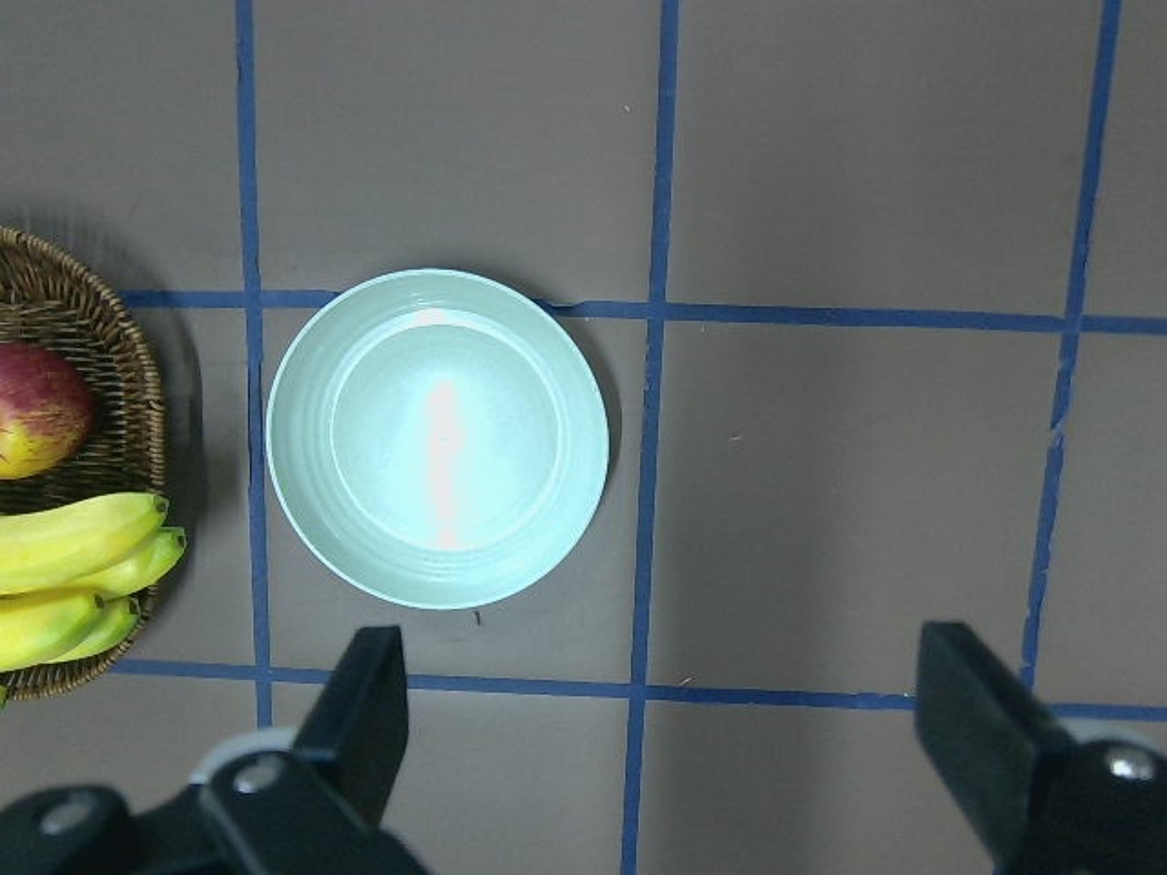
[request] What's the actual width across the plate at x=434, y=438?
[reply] 19.7 cm.
